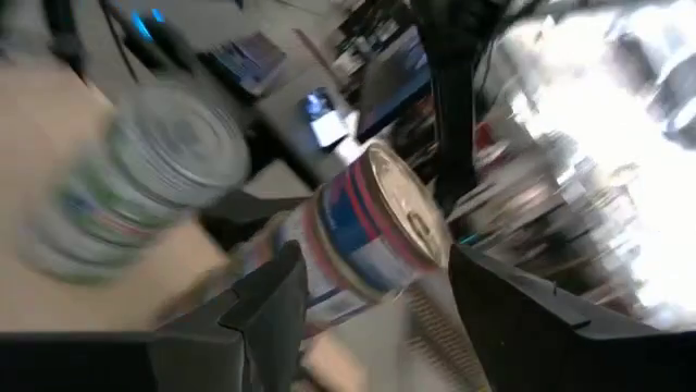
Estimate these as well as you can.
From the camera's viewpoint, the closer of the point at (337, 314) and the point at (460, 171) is the point at (337, 314).
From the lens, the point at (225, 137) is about 257 mm away.
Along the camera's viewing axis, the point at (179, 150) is 213 mm out.
